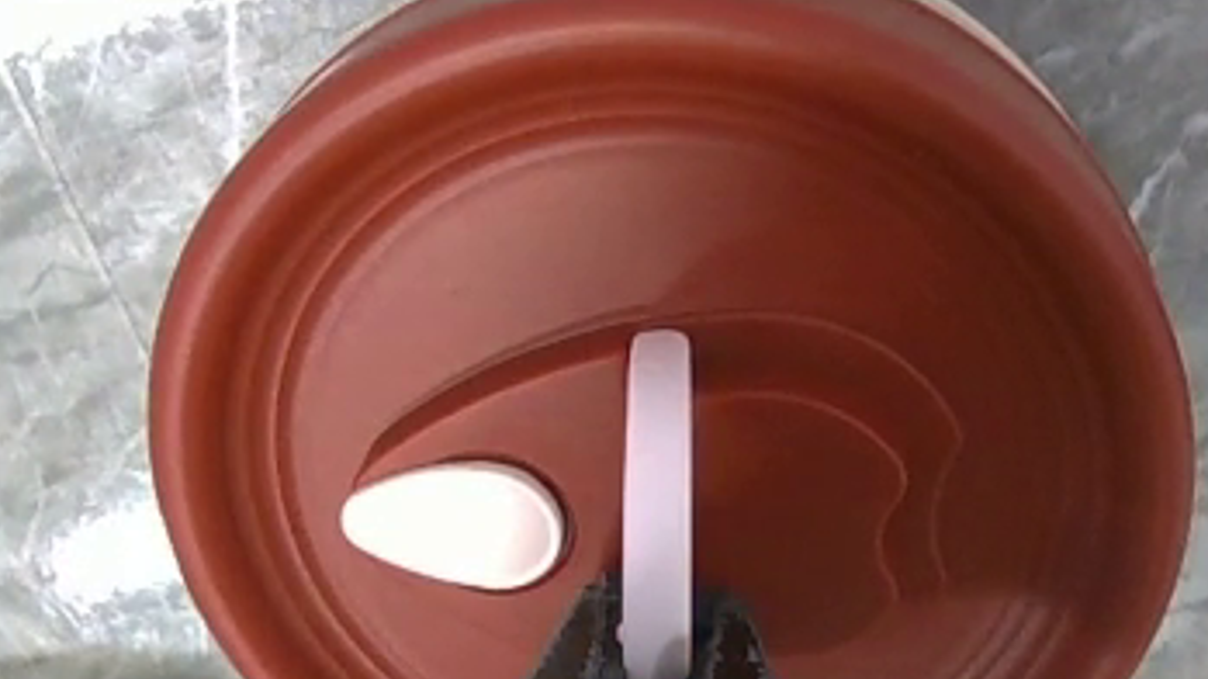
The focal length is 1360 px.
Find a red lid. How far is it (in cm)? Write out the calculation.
Position in the image: (738, 143)
Opposite edges: (159, 329), (1187, 413)
Span in the image = sqrt((1187 - 159)**2 + (413 - 329)**2) = 1031 px
Actual span ~ 10.5 cm
Depth = focal length * actual span / span in the image = 1360 * 10.5 / 1031 = 13.9 cm
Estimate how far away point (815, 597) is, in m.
0.15
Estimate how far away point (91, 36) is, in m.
0.19
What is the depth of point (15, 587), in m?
0.23
